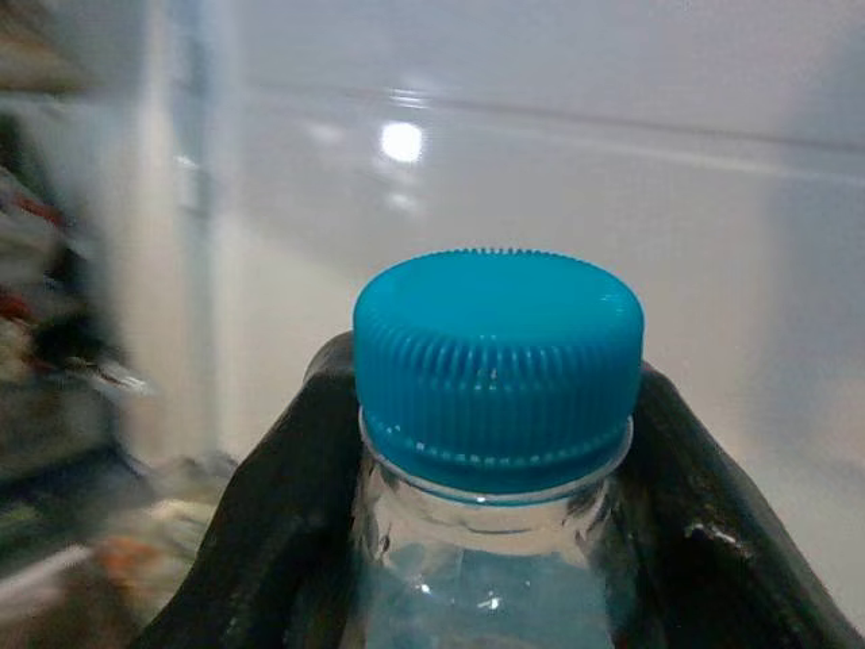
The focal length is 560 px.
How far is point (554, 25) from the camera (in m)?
0.201
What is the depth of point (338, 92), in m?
0.285
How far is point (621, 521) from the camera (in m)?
0.067
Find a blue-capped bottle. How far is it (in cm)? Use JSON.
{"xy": [496, 357], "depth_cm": 5.5}
